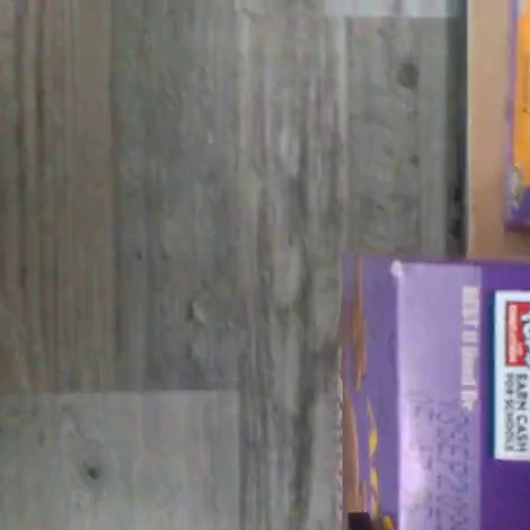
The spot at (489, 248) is 7 centimeters above the floor.
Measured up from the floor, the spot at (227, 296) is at 0 centimeters.
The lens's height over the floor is 46 centimeters.
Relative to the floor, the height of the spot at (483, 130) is 7 centimeters.
